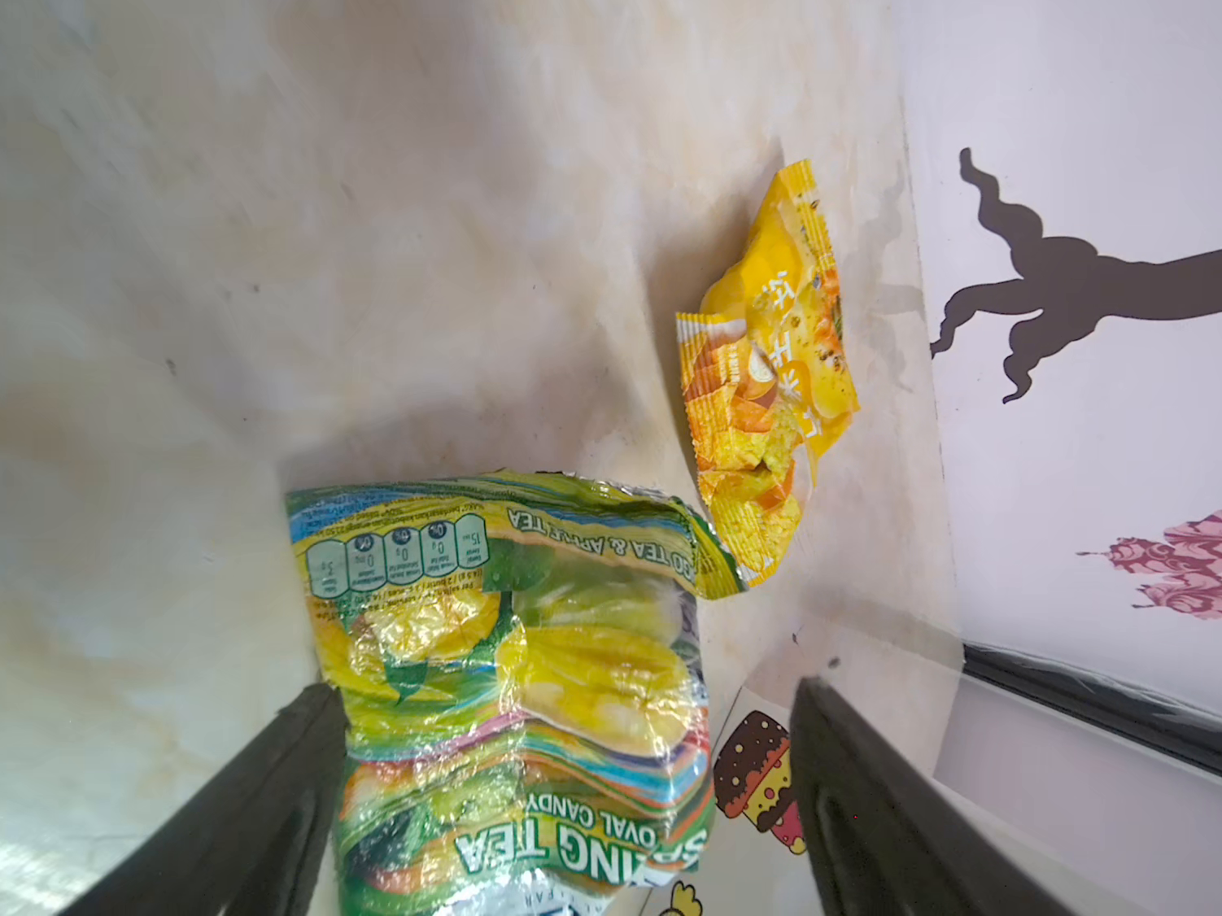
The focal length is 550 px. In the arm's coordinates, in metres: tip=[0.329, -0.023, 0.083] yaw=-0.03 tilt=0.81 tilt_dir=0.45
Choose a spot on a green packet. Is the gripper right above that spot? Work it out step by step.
Green packet: pixel (501, 595)
Going straight down, the gripper lands at: (409, 610)
Offset right in the picture ≈ 0.020 m
Offset up in the picture ≈ 0.001 m
Picture right, in the arm's axes = (cos(yaw), sin(yaw)) = (cos(-0.03), sin(-0.03)) = (1.000, -0.030)
Picture up, in the arm's axes = (-sin(yaw), cos(yaw)) = (0.030, 1.000)
Move = offset right · picture right + offset up · picture up = 0.020 · (1.000, -0.030) + 0.001 · (0.030, 1.000) = (0.020, 0.000) m
New position = tip + move = (0.329, -0.023) + (0.020, 0.000) = (0.349, -0.023) m
Distance to move = √(0.020² + 0.000²) = 0.02000 m
Lined up (within 0.02 m)? 0.02000 ≥ 0.02, so no
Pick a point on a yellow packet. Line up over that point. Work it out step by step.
Yellow packet: pixel (767, 378)
Going straight down, the gripper lands at: (409, 610)
Offset right in the picture ≈ 0.131 m
Offset up in the picture ≈ 0.047 m
Picture right, in the arm's axes = (cos(yaw), sin(yaw)) = (cos(-0.03), sin(-0.03)) = (1.000, -0.030)
Picture up, in the arm's axes = (-sin(yaw), cos(yaw)) = (0.030, 1.000)
Move = offset right · picture right + offset up · picture up = 0.131 · (1.000, -0.030) + 0.047 · (0.030, 1.000) = (0.132, 0.043) m
New position = tip + move = (0.329, -0.023) + (0.132, 0.043) = (0.461, 0.020) m
Distance to move = √(0.132² + 0.043²) = 0.139 m
Lined up already (within 0.02 m)? 0.139 ≥ 0.02, so no
